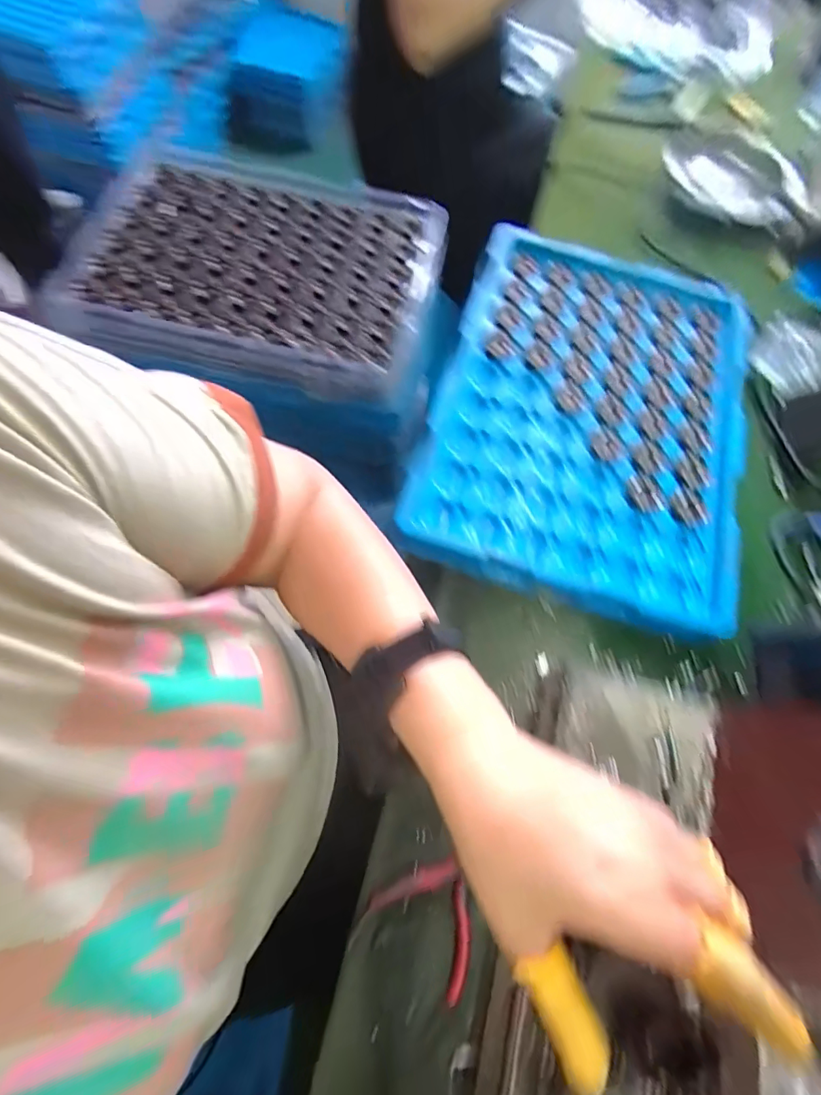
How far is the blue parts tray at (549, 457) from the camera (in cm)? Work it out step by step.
Edges: (395, 507), (739, 613)
Real size ≈ 33.3 cm
Size in the image = √((739 − 395)² + (613 − 507)²) = 360 px
Focal length ≈ 460 px
Distance = focal length × real size ÷ size in the image = 460 × 33.3 ÷ 360 = 42.5 cm
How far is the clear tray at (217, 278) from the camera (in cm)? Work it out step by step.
Edges: (52, 275), (427, 362)
Real size ≈ 44.4 cm
Size in the image = √((427 − 52)² + (362 − 275)²) = 385 px
Distance = focal length × real size ÷ size in the image = 460 × 44.4 ÷ 385 = 53.0 cm
